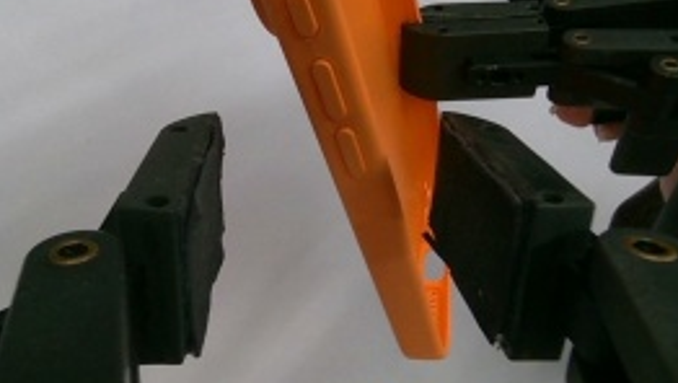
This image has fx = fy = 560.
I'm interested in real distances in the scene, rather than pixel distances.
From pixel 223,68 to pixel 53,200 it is 11.7 cm.
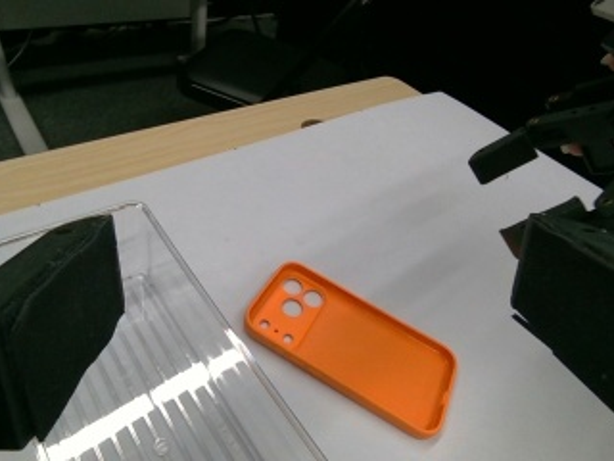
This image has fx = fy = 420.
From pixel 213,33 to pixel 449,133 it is 192.1 cm.
